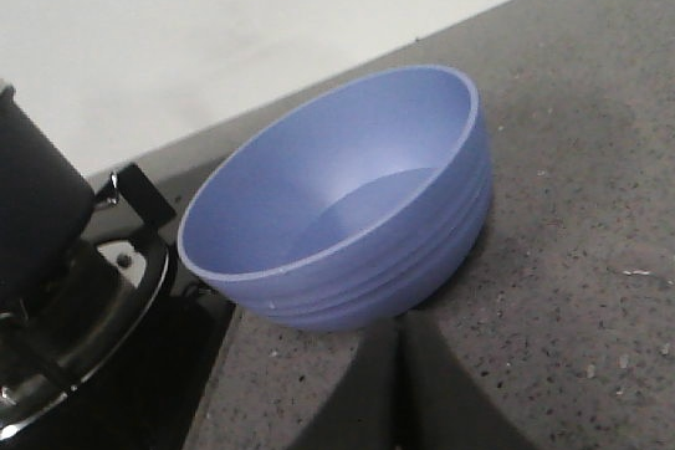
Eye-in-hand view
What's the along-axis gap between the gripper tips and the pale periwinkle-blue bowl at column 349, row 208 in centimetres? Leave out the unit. 21.8
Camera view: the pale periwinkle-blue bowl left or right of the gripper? left
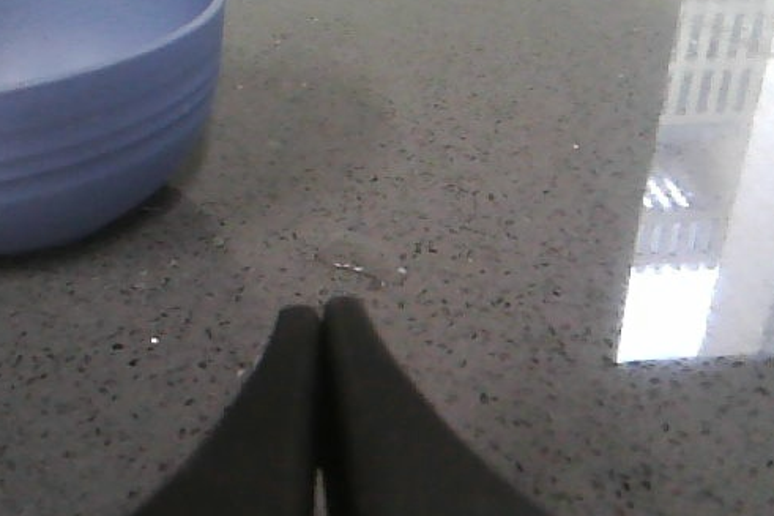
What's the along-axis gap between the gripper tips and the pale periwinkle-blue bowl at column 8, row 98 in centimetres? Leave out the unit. 8.1
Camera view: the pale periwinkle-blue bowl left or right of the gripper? left
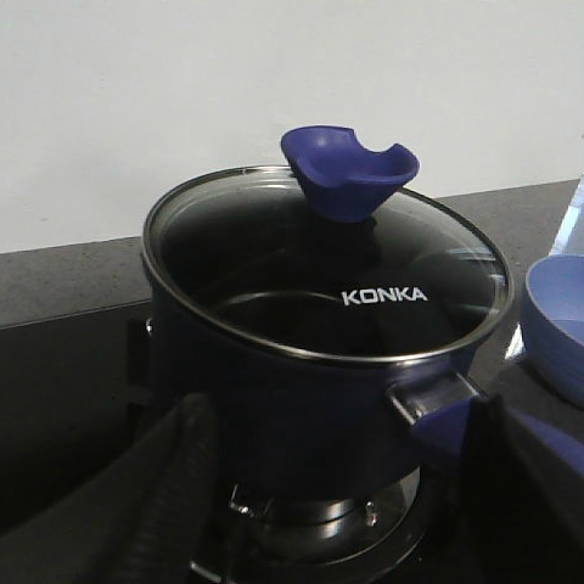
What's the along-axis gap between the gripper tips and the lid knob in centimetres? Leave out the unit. 13.8
